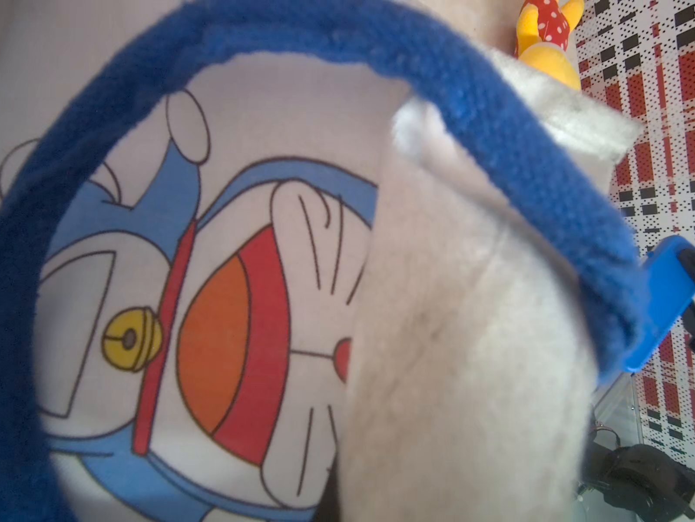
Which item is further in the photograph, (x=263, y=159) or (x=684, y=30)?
(x=684, y=30)

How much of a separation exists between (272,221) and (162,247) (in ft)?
0.145

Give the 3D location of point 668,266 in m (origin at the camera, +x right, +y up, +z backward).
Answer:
(0.346, -0.006, -0.295)

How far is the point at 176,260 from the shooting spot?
10.7 cm

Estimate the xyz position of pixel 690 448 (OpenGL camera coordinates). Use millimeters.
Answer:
(733, -375, -585)

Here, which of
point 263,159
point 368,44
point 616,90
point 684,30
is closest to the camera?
point 368,44

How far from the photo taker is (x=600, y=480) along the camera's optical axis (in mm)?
396

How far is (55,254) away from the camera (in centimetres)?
11.1

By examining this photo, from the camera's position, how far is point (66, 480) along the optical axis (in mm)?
104

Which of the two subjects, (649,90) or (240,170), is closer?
(240,170)

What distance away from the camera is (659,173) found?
515 millimetres

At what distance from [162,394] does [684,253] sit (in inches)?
18.36

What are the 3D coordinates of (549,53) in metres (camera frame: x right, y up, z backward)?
(0.259, 0.248, -0.356)

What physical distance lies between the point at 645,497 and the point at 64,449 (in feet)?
1.958

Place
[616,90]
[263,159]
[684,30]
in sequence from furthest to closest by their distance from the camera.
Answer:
[616,90] > [684,30] > [263,159]

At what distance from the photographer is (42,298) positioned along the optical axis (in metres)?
0.112

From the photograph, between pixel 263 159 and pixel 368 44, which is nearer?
pixel 368 44

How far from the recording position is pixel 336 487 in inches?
2.72

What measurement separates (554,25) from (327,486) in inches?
21.78

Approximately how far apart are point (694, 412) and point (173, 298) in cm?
94.3

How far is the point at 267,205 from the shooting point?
3.88 inches

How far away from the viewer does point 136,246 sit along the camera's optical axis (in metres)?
0.111

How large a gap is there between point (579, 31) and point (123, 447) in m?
0.868
